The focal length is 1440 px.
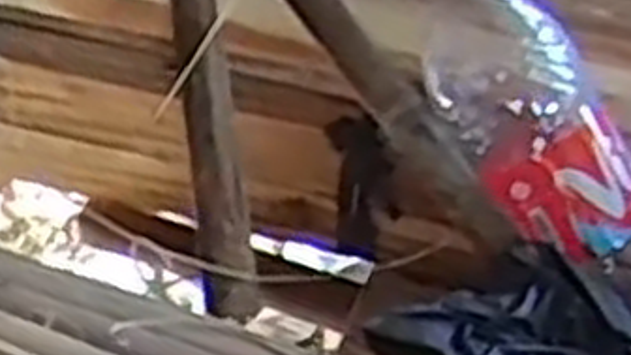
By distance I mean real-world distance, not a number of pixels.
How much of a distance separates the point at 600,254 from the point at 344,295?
0.641ft

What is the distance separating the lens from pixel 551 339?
78.6 cm

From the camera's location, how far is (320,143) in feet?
3.11

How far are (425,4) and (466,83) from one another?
0.06 metres

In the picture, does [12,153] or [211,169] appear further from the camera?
[12,153]

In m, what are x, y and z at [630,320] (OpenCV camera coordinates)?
(0.177, 0.080, 0.810)

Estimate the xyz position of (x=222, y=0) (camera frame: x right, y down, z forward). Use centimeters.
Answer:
(-5.9, -11.1, 90.7)

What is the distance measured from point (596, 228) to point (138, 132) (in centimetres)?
32.2

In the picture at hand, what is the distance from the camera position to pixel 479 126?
0.85m

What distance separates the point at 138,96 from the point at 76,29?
0.07 metres

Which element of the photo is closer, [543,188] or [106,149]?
[543,188]

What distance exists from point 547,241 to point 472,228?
0.146 feet

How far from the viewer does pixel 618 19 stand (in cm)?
90.4

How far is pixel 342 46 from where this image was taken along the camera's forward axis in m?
0.90

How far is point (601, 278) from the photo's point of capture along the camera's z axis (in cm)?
82.1

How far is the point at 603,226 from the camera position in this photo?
2.722 ft

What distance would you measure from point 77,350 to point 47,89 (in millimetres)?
274

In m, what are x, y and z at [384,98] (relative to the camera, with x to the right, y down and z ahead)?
(0.042, -0.048, 0.874)

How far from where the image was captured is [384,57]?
2.962 feet

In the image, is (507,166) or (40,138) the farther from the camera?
(40,138)

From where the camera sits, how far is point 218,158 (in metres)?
0.84
